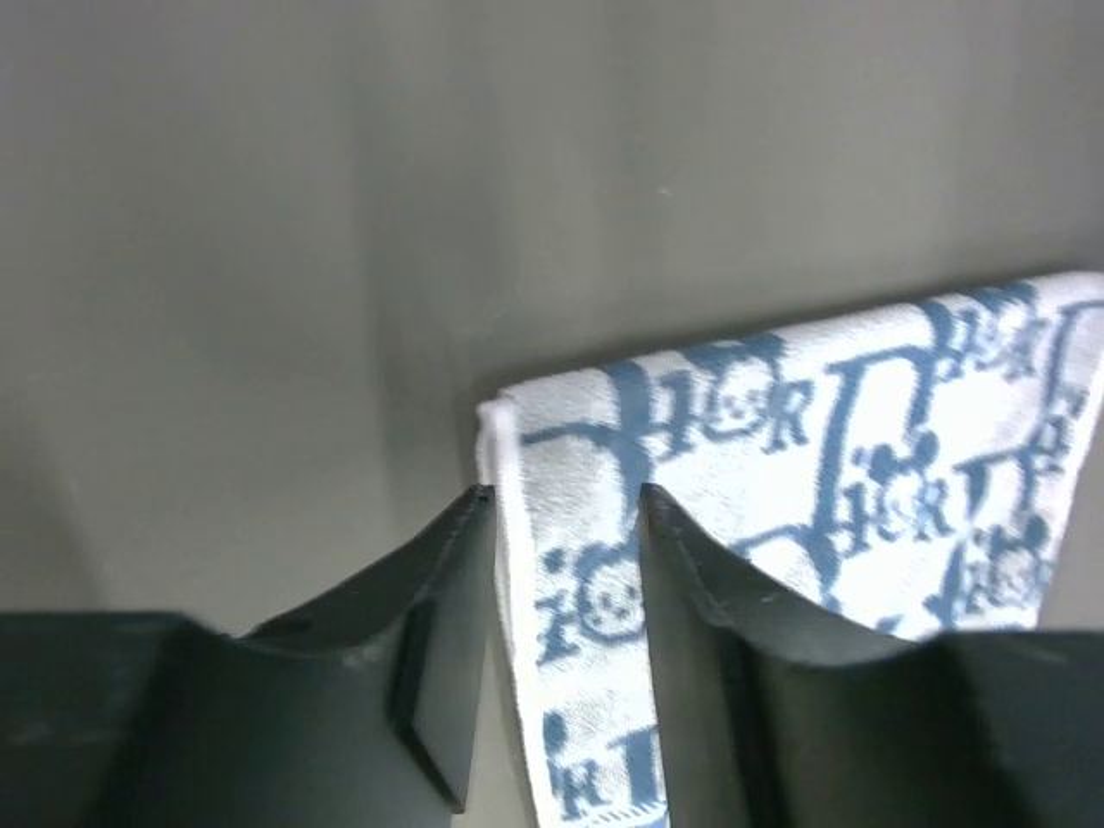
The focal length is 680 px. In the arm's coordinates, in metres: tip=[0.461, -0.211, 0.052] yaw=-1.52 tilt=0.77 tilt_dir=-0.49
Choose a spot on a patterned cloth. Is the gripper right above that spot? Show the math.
Patterned cloth: at (887, 456)
Spot straight below the gripper: (518, 467)
Gap right in the picture ≈ 0.140 m
Gap up in the picture ≈ -0.017 m
Picture right, in the arm's axes = (cos(yaw), sin(yaw)) = (cos(-1.52), sin(-1.52)) = (0.051, -0.999)
Picture up, in the arm's axes = (-sin(yaw), cos(yaw)) = (0.999, 0.051)
Move = gap right · picture right + gap up · picture up = 0.140 · (0.051, -0.999) + (-0.017) · (0.999, 0.051) = (-0.010, -0.141) m
Goal = tip + move = (0.461, -0.211) + (-0.010, -0.141) = (0.451, -0.352) m
Length of the move = √((-0.010)² + (-0.141)²) = 0.141 m
Lined up (within 0.02 m)? 0.141 ≥ 0.02, so no
